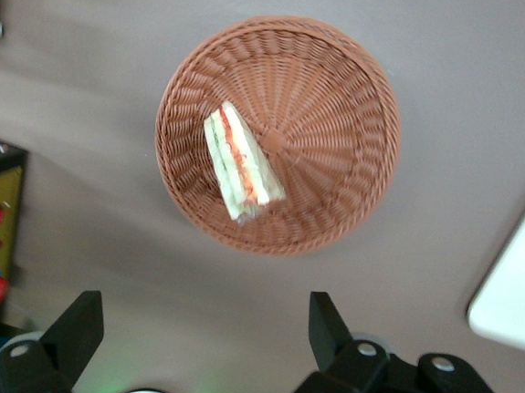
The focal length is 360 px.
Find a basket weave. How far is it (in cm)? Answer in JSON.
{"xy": [315, 98], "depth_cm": 44.7}
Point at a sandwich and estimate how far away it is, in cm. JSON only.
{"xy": [249, 185], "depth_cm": 38.4}
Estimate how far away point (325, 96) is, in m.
0.446
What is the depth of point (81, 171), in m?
0.521
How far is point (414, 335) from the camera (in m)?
0.549
